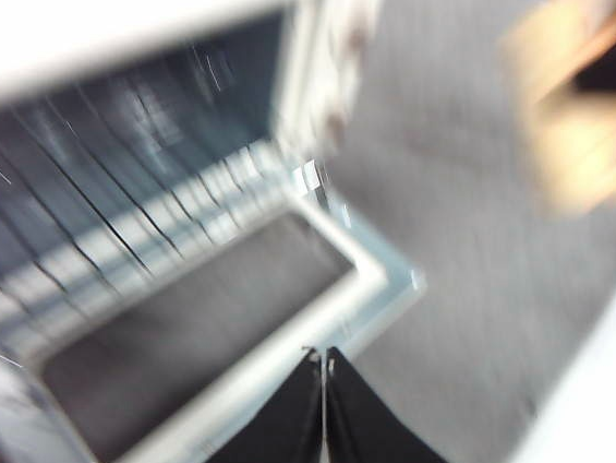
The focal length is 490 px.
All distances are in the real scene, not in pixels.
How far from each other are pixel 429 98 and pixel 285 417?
57.5 cm

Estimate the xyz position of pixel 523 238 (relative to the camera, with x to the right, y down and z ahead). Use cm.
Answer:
(21.9, 0.7, 49.6)

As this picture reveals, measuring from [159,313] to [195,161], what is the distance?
0.385 ft

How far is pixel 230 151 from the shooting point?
383 mm

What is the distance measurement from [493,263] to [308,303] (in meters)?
0.190

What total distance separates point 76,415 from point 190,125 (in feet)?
0.663

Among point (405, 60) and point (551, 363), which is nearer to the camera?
point (551, 363)

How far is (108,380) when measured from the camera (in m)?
0.338

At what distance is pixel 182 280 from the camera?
394mm

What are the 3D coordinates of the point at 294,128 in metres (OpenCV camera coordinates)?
(-0.011, -0.087, 0.419)

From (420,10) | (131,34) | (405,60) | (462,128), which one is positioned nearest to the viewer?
(131,34)

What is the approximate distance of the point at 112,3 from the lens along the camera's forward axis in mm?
241

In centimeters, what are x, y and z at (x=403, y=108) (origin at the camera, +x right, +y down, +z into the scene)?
(11.3, -14.4, 58.3)

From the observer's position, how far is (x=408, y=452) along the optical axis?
0.074 metres

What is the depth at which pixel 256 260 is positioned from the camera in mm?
420

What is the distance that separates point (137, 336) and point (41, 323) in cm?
6.4

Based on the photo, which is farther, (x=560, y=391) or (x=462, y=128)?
(x=462, y=128)

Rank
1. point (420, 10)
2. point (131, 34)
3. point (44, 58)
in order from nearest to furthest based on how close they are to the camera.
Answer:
point (44, 58)
point (131, 34)
point (420, 10)

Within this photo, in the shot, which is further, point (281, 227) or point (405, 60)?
point (405, 60)

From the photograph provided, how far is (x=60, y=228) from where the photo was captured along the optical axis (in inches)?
12.76

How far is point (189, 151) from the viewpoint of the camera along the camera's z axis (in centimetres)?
35.1

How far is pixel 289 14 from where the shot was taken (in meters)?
0.311
